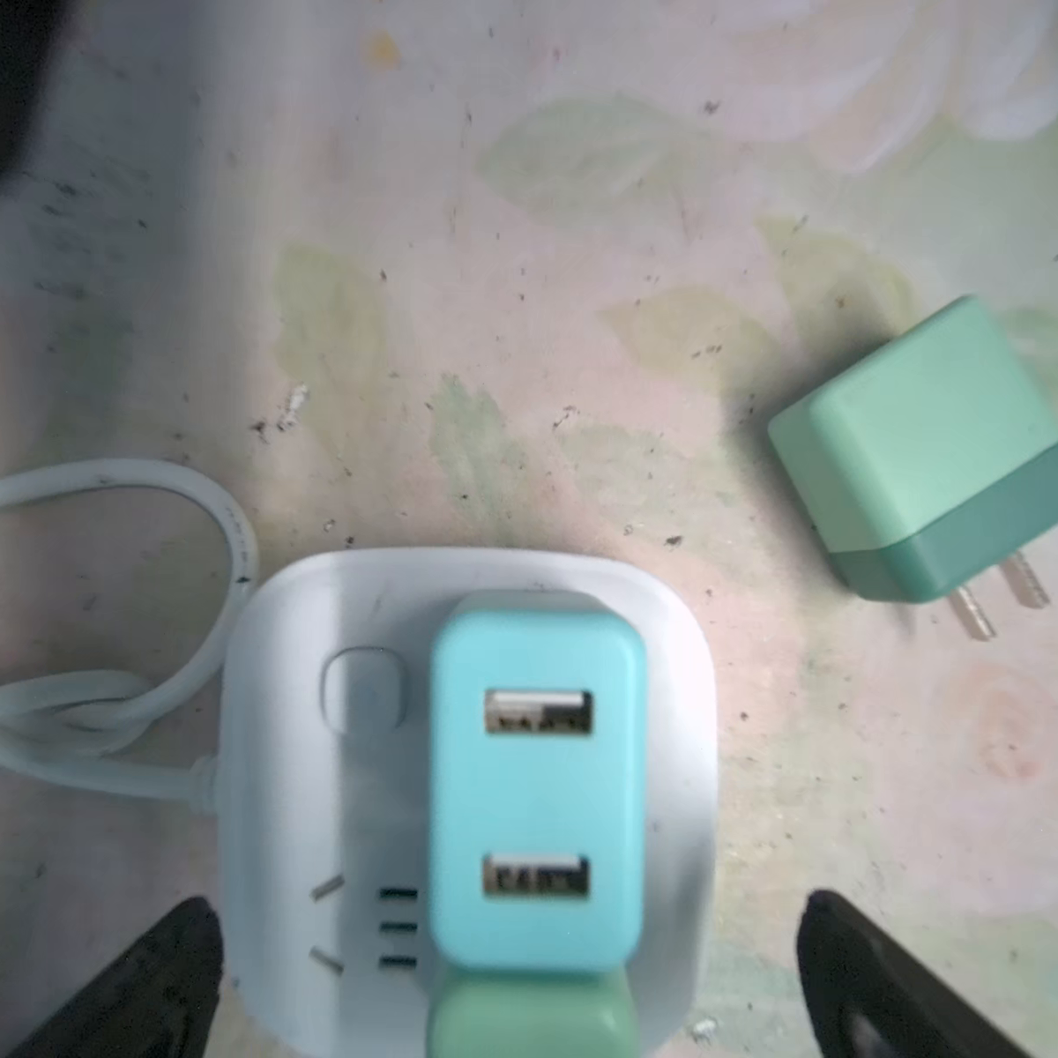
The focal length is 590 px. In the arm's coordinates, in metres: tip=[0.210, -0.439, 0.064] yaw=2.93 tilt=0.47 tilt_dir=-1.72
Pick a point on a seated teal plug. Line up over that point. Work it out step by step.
Seated teal plug: at (540, 788)
Where the gripper would land: (508, 902)
Error right in the image ≈ 0.005 m
Error up in the image ≈ 0.027 m
Image right, in the arm's axes = (cos(yaw), sin(yaw)) = (cos(2.93), sin(2.93)) = (-0.978, 0.210)
Image up, in the arm's axes = (-sin(yaw), cos(yaw)) = (-0.210, -0.978)
Move = error right * image right + error up * image up = 0.005 * (-0.978, 0.210) + 0.027 * (-0.210, -0.978) = (-0.011, -0.025) m
Target = tip + move = (0.210, -0.439) + (-0.011, -0.025) = (0.199, -0.464) m
Length of the move = sqrt((-0.011)^2 + (-0.025)^2) = 0.027 m
Already lined up (within 0.02 m)? 0.027 >= 0.02, so no
